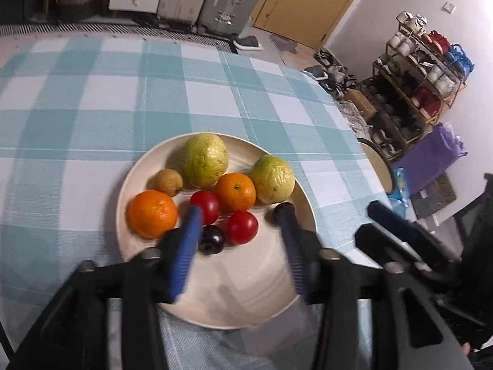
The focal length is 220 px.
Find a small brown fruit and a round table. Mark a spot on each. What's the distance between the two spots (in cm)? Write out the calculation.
Small brown fruit: pixel (169, 181), depth ≈ 20.9 cm
Round table: pixel (65, 106), depth ≈ 23.5 cm
Gap across the image ≈ 19.7 cm
Depth gap = 23.5 − 20.9 = 2.6 cm
Total distance = √(gap across the image² + depth gap²) = √(19.7² + 2.6²) = 19.9 cm
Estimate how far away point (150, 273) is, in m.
0.066
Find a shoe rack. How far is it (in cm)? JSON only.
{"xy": [425, 77], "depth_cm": 115.1}
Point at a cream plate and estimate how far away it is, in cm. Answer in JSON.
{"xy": [247, 303], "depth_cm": 18.8}
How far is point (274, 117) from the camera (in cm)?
38.6
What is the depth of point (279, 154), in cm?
33.6
